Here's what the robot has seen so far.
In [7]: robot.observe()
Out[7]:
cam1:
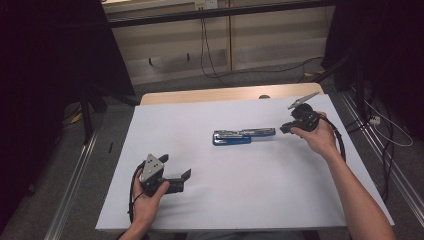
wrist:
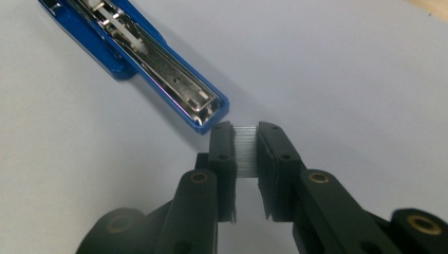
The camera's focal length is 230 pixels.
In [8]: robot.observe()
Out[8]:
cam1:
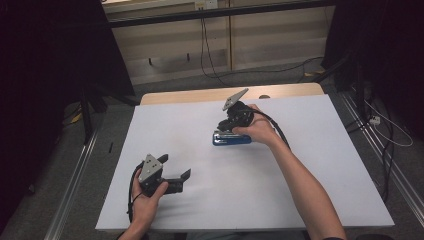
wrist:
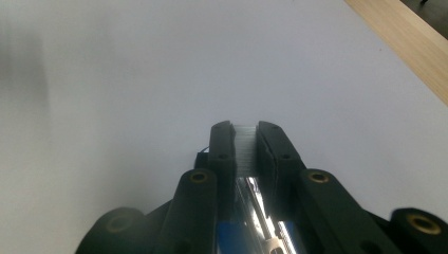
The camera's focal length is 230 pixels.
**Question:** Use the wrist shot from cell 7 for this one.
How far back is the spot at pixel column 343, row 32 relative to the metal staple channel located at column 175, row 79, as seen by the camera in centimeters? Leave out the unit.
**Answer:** 5.1

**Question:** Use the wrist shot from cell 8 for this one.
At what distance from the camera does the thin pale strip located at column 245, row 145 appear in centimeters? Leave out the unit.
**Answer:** 10.1

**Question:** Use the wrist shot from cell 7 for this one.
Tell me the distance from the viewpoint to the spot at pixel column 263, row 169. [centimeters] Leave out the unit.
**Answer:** 8.5

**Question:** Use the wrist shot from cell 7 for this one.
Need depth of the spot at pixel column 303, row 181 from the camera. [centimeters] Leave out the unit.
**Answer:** 6.8

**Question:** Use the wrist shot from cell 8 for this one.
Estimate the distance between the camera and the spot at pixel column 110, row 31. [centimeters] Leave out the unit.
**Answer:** 24.3

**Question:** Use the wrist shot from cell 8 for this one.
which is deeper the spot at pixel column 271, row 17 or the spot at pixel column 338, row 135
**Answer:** spot at pixel column 271, row 17

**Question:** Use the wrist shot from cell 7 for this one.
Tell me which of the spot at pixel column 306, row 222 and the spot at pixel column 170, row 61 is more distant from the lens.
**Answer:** spot at pixel column 170, row 61

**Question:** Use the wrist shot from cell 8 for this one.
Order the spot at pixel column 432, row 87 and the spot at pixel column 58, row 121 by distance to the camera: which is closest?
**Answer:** spot at pixel column 58, row 121

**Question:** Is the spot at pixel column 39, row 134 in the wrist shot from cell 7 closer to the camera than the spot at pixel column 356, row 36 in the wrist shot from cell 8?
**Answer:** yes

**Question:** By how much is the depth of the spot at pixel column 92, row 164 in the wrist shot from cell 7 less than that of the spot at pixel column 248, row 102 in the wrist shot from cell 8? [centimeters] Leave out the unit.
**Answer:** 4.6

